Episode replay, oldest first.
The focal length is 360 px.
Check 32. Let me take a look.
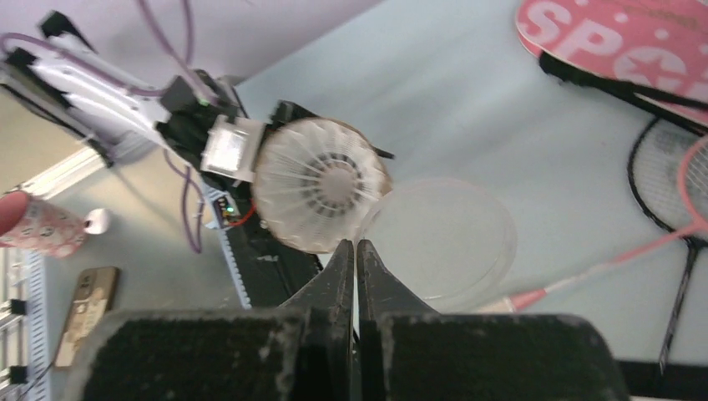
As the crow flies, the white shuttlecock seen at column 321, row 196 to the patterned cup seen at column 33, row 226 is 65.2 cm.
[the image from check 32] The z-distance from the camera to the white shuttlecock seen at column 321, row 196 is 19.7 cm.
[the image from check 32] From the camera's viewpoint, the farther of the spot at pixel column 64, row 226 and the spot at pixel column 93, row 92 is the spot at pixel column 64, row 226.
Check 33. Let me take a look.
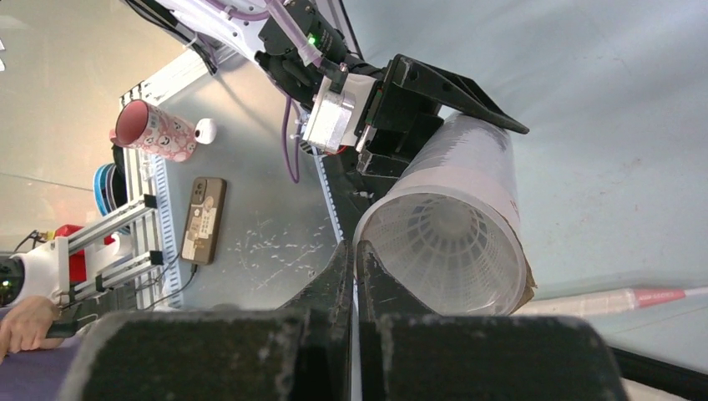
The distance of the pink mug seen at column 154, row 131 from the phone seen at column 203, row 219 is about 17.8 cm.
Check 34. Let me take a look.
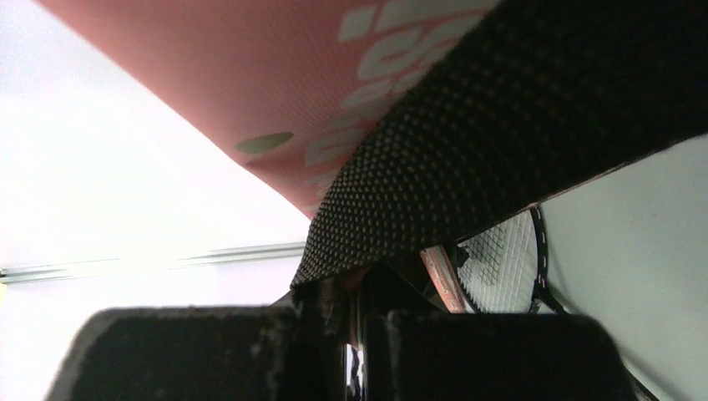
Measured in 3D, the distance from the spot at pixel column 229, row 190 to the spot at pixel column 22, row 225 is 41.8 cm.
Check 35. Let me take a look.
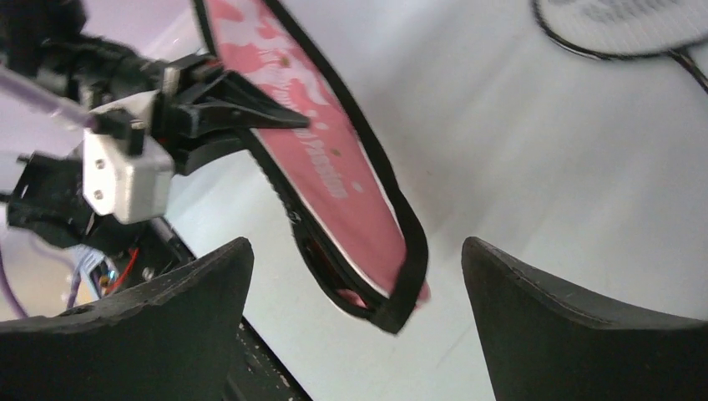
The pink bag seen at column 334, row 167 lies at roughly 29.0 cm from the camera.
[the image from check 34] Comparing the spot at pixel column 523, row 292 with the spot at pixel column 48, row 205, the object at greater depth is the spot at pixel column 48, row 205.
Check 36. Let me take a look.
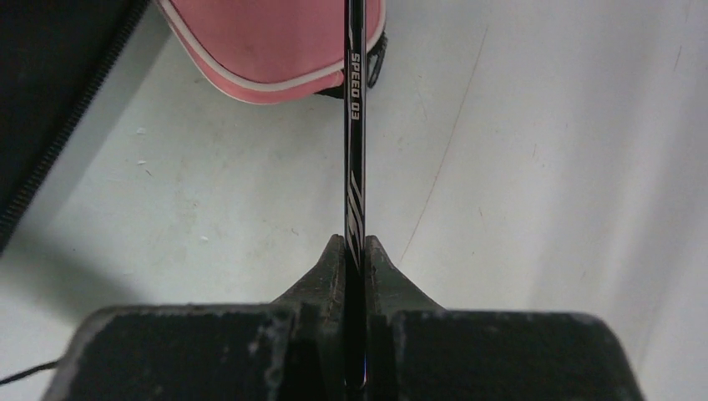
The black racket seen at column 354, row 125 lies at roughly 9.9 cm from the camera.
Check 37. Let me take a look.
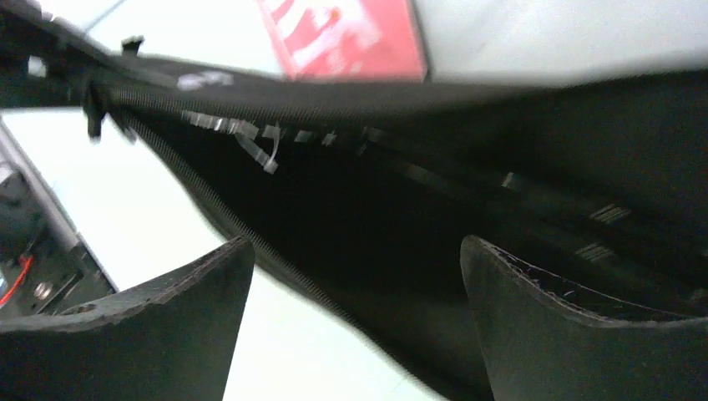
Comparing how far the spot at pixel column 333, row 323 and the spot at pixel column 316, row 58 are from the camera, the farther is the spot at pixel column 316, row 58.
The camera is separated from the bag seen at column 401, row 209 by 33.3 cm.
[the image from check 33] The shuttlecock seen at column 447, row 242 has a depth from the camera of 18.4 cm.
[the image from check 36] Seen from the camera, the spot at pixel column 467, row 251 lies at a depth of 22.5 cm.
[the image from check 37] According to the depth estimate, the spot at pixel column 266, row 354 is 32.1 cm from the camera.
